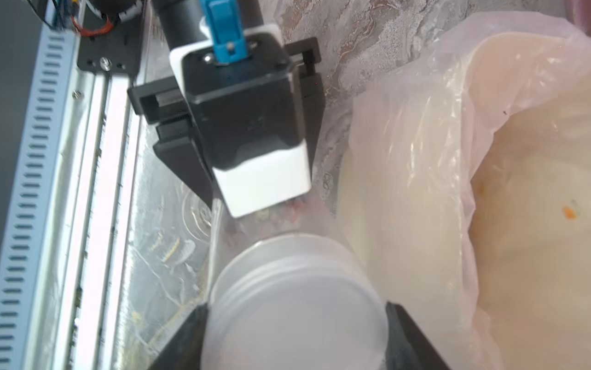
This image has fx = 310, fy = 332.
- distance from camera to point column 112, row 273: 38.2 centimeters
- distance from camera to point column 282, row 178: 9.8 centimeters
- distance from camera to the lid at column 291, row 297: 8.3 centimeters
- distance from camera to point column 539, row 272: 32.5 centimeters
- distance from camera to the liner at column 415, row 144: 19.3 centimeters
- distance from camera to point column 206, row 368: 8.7 centimeters
